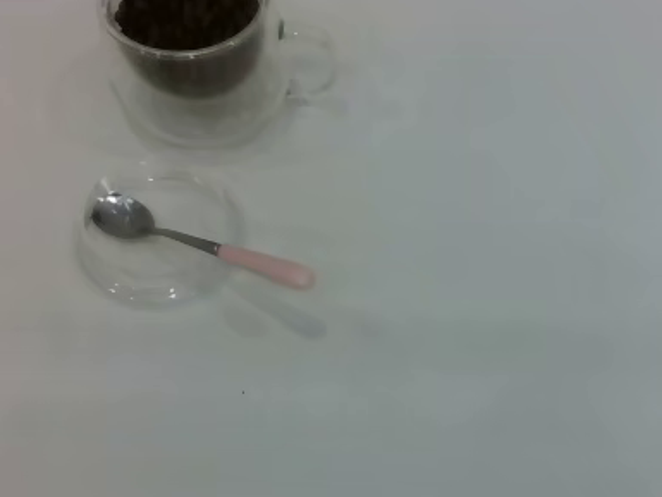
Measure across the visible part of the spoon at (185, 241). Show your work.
True size ≈ 12.1 cm
Opposite edges: (95, 206), (303, 288)
Size in pixels = √((303 - 95)² + (288 - 206)²) = 224 px
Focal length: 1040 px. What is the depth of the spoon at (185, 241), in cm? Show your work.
Depth = focal length · true size / size in pixels = 1040 · 12.1 / 224 = 56.2 cm
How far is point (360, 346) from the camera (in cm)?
53.1
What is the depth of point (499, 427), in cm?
51.2
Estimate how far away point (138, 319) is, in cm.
53.4
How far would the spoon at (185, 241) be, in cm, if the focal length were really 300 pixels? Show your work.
Depth = focal length · true size / size in pixels = 300 · 12.1 / 224 = 16.2 cm
